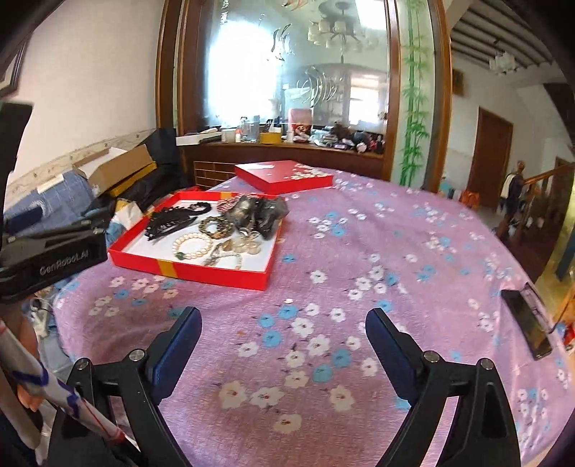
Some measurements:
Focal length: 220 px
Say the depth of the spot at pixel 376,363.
0.182 metres.
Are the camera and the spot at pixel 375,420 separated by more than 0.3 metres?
Nope.
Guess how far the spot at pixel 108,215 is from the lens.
0.148 metres.
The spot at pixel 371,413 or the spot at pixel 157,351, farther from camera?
The spot at pixel 371,413.
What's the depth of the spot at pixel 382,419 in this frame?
0.131 metres.
